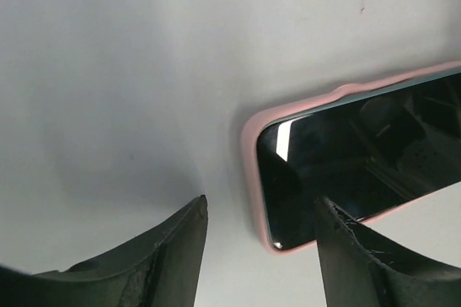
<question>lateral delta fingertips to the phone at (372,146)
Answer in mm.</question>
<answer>Right: 59 mm</answer>
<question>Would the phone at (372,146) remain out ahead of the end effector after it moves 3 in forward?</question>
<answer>Nope</answer>
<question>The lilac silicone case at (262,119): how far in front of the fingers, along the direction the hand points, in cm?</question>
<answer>About 2.5 cm</answer>
